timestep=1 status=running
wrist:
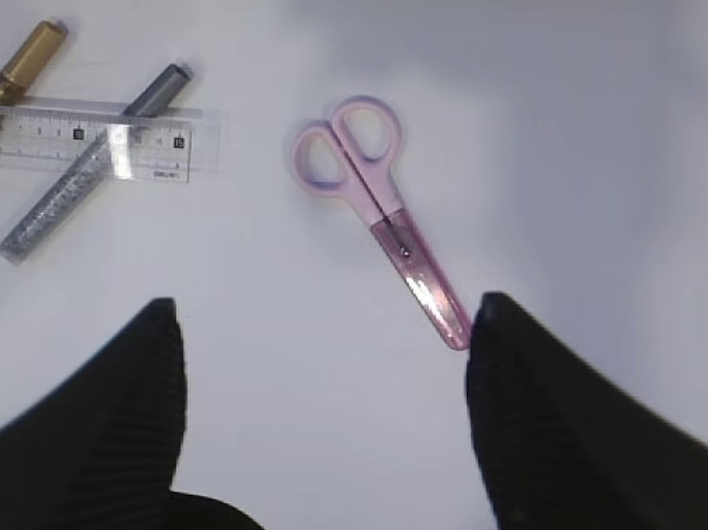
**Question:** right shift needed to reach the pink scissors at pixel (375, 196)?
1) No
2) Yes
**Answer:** 2) Yes

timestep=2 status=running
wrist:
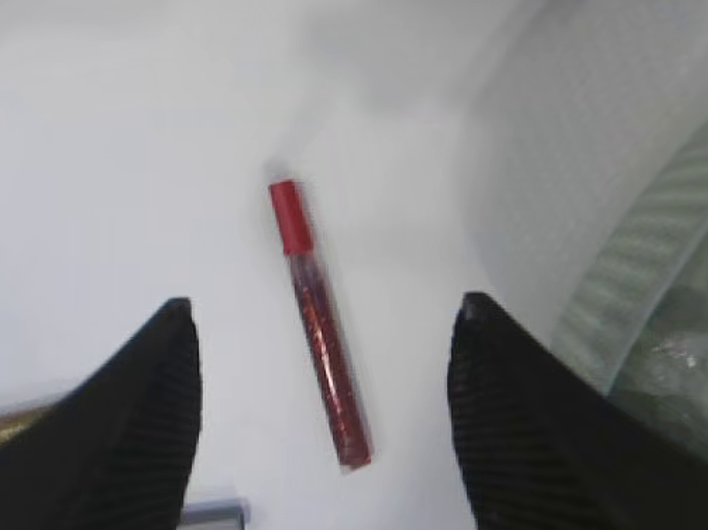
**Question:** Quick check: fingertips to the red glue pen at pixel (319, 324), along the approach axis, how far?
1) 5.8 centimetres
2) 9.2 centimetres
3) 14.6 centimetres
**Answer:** 3) 14.6 centimetres

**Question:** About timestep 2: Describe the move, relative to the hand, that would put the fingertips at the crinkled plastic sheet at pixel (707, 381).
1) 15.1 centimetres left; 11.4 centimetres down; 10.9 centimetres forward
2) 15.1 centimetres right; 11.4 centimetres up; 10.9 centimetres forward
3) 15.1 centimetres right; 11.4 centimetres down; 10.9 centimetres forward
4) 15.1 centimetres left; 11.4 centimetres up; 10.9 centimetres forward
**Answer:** 3) 15.1 centimetres right; 11.4 centimetres down; 10.9 centimetres forward

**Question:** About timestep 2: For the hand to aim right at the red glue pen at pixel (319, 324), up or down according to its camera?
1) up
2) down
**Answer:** 2) down

